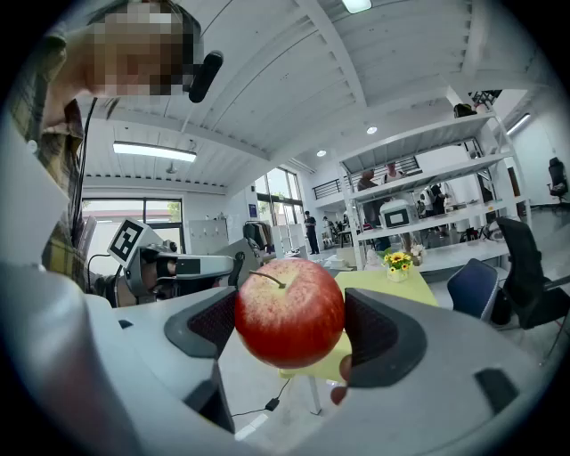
[request] Which is nearer to us in this shot, point column 184, row 169 or point column 394, row 144?
[reply] point column 394, row 144
[request] What's the distance from my viewpoint to point column 209, row 231, in m?
[reply] approx. 2.89 m
[request] Which object, point column 310, row 116 or point column 188, row 165, has more distance to the camera?
[reply] point column 188, row 165
[request] When you look at this photo, can you tell me which of the two, point column 352, row 184 or point column 201, row 172, is positioned farther away from the camera that took it?
[reply] point column 201, row 172
[request] How far would I have to move to get from point column 394, row 144 to point column 188, row 165 in a straight line, in m?
[reply] approx. 3.48 m
